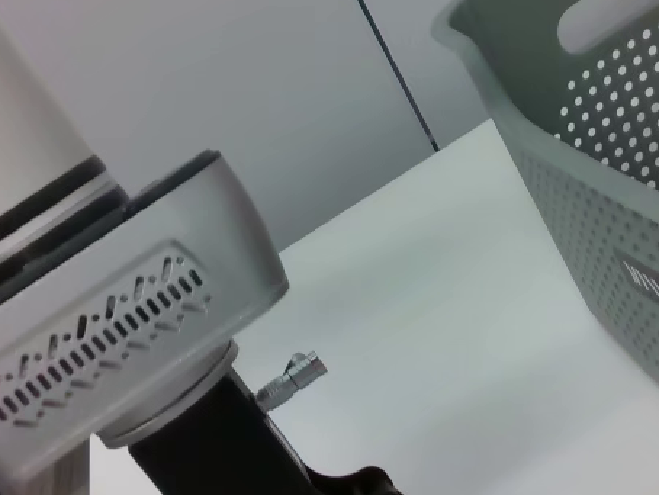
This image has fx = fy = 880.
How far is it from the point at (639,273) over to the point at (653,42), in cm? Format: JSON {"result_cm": 19.9}
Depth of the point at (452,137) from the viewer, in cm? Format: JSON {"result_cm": 82.9}
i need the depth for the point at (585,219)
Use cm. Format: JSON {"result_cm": 36.7}
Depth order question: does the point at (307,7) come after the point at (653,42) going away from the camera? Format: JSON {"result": true}
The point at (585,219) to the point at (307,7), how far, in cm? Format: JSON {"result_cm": 45.4}
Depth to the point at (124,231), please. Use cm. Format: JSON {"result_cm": 24.7}
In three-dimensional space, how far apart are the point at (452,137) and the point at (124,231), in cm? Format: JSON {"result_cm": 61.5}
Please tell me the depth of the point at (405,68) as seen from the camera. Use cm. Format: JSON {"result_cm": 79.6}
